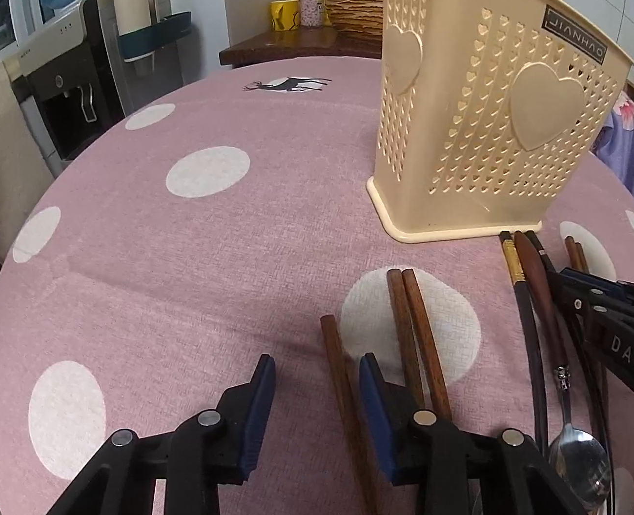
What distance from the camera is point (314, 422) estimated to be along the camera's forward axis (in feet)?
0.36

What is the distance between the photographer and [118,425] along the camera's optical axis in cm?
10.3

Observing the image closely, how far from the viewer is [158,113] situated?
0.31 meters

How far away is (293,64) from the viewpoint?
0.41m

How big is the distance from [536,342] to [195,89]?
465 mm

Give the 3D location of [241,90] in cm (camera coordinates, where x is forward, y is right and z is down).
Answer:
(33.3, -9.5, -21.6)

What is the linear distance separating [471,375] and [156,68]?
83.5 centimetres

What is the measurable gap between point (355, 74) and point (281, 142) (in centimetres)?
23.0

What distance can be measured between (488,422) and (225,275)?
0.499 feet

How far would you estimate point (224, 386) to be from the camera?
11.9 centimetres

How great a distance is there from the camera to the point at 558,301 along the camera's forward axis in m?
0.14

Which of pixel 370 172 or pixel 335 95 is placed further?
pixel 335 95

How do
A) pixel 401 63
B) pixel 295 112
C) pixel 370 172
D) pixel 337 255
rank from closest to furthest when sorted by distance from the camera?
pixel 401 63
pixel 337 255
pixel 370 172
pixel 295 112

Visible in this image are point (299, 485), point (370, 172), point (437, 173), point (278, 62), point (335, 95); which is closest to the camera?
point (299, 485)

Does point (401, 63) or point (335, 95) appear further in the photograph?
point (335, 95)

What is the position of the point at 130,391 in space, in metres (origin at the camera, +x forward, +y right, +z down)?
(0.114, -0.091, 0.063)

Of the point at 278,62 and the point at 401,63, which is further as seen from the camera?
the point at 278,62

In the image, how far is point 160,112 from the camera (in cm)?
31.2

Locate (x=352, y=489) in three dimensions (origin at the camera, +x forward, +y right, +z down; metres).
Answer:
(0.091, 0.014, 0.091)

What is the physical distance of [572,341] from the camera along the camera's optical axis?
0.12 metres

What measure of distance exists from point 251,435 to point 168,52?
85.2 centimetres

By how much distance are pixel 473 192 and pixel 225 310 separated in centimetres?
14.5

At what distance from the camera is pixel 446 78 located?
0.09 m
